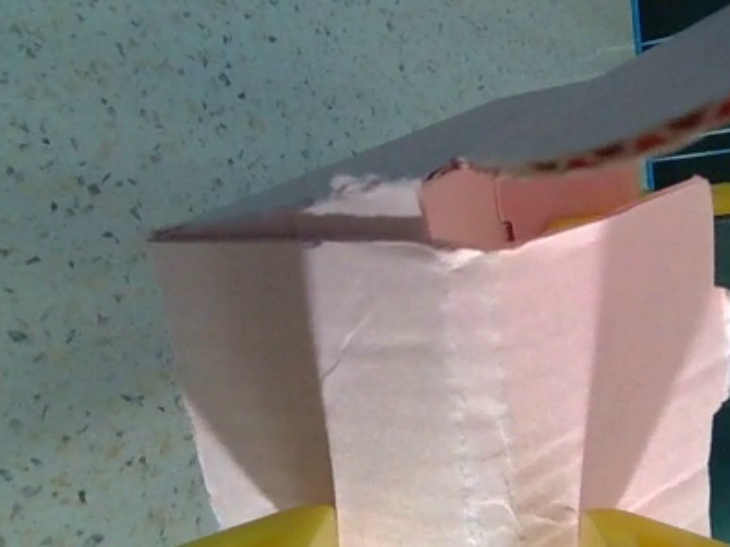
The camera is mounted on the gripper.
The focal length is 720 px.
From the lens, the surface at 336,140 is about 26.8 centimeters away.
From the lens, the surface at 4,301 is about 17.0 centimeters away.
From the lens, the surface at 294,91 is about 25.1 centimeters away.
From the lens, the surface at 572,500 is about 9.4 centimeters away.
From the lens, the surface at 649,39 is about 66.0 centimeters away.
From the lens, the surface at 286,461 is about 10.6 centimeters away.
